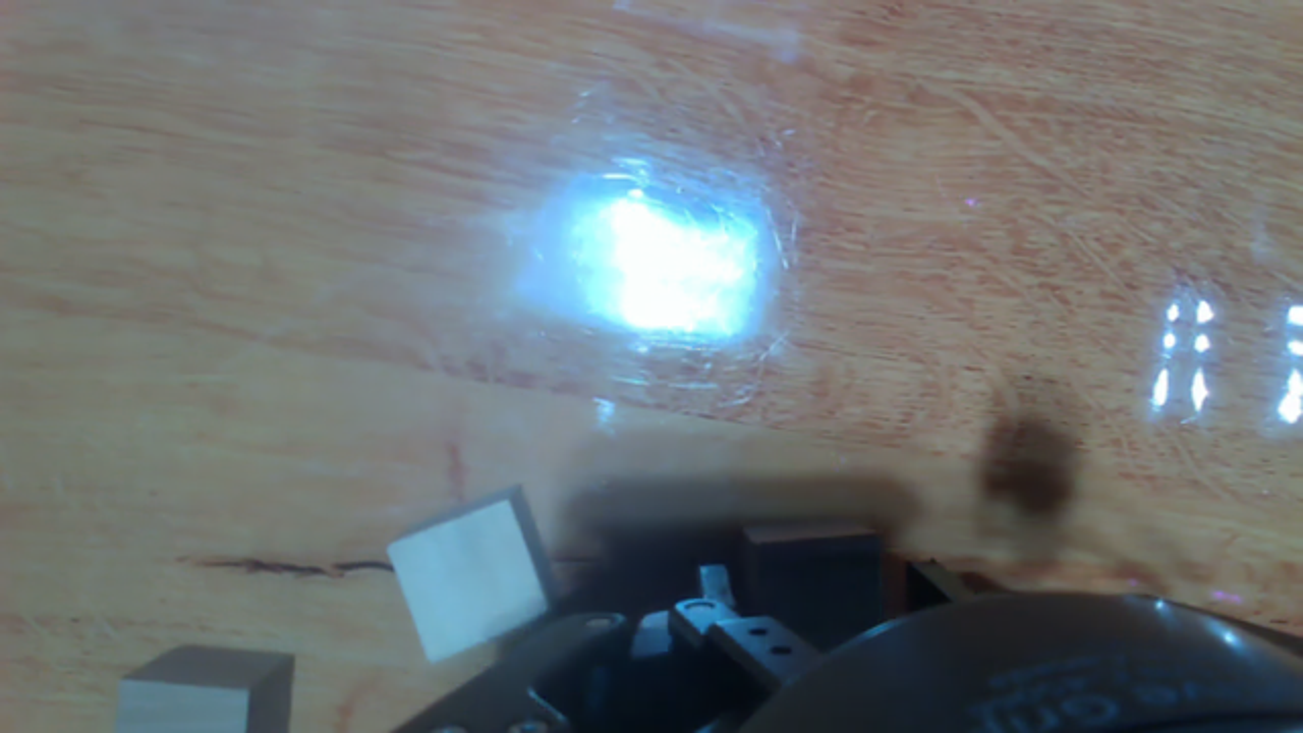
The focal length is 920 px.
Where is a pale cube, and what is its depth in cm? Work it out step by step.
Pixel: (473, 579)
Edges: (449, 511), (498, 634)
Size in pixels = √((498 − 449)² + (634 − 511)²) = 132 px
True size ≈ 3.1 cm
Distance from the camera = focal length × true size ÷ size in pixels = 920 × 3.1 ÷ 132 = 21.6 cm
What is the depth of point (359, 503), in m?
0.244
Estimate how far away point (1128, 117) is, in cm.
25.4
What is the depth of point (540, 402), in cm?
24.6
